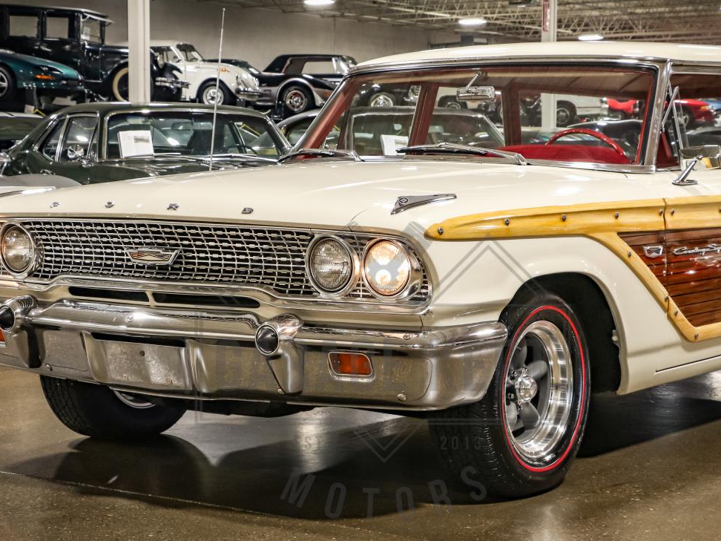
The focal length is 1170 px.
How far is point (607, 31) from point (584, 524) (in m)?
39.2

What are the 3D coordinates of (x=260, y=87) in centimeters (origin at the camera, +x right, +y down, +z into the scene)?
(-196, -361, 2304)

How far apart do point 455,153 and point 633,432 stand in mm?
1400

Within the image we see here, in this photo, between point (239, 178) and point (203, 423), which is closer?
point (239, 178)

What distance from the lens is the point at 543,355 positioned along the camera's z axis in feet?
12.7

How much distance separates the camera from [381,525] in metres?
3.50

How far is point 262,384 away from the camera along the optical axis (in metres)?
3.44

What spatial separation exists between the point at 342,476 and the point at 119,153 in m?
5.52

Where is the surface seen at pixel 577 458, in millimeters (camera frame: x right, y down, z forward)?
(807, 698, 4322)

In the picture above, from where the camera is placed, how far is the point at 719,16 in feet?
122

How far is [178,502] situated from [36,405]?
1.76 metres

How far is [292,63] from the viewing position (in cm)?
2554

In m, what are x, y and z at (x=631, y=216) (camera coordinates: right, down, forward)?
(0.90, -0.18, 3.87)

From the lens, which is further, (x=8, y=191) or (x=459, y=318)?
(x=8, y=191)

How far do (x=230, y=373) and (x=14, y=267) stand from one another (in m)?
1.07

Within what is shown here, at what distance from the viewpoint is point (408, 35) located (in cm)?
4135

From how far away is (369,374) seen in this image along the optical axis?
10.9 ft

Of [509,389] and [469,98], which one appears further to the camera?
[469,98]

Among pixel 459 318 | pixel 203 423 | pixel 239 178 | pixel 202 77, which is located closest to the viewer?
pixel 459 318

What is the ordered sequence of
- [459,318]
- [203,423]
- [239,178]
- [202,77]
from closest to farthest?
[459,318]
[239,178]
[203,423]
[202,77]

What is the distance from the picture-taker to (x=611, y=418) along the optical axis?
502 cm

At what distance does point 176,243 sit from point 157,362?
37 cm

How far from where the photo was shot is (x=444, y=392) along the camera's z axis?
330 cm
